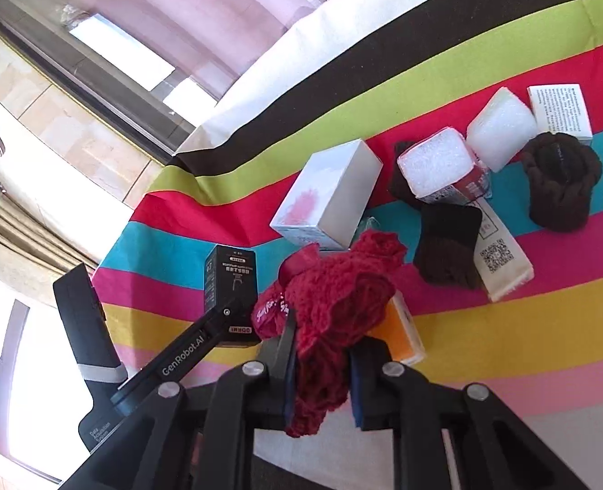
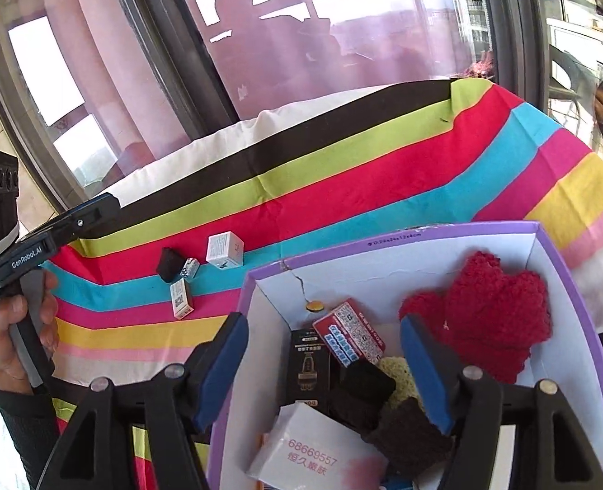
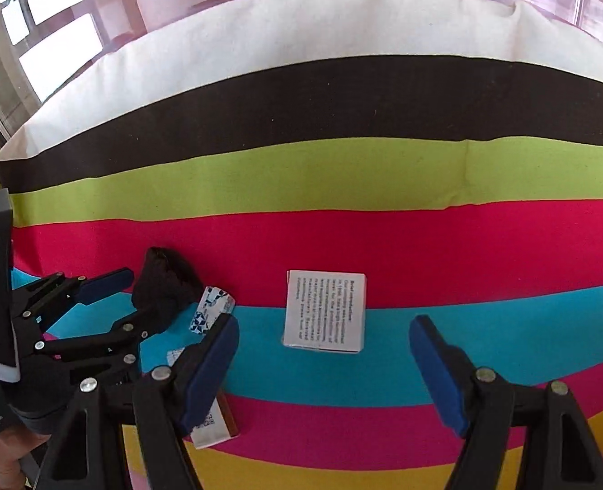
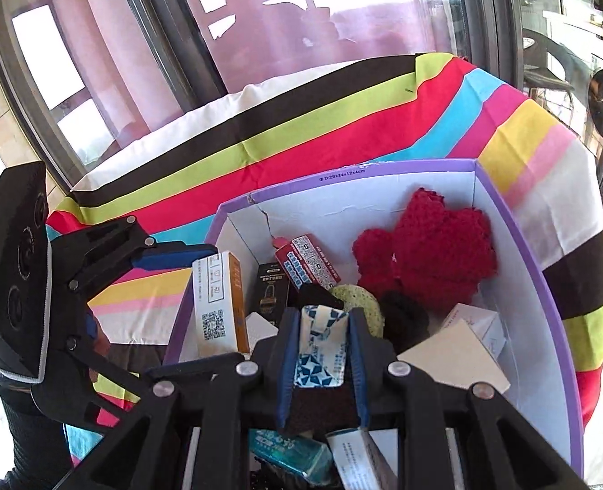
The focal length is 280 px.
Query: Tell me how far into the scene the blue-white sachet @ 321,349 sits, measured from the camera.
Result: 11.1cm.
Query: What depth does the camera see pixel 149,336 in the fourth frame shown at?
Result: 33.6cm.
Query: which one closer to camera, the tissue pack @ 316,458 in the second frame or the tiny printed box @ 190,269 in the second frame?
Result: The tissue pack.
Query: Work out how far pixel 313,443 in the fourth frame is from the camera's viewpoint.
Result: 14.1cm.
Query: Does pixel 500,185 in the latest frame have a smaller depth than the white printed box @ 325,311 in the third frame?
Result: No.
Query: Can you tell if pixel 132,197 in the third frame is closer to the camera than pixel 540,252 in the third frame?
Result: No.
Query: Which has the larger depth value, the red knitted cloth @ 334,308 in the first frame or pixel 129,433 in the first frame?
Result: The red knitted cloth @ 334,308 in the first frame.
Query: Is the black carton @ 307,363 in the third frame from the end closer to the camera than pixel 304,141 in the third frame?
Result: No.
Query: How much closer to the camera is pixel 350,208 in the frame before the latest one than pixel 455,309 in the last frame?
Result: 3.4cm.
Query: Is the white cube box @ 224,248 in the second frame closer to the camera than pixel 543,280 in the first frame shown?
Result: No.
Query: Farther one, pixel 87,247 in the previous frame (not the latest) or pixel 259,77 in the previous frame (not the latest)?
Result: Pixel 87,247 in the previous frame (not the latest).
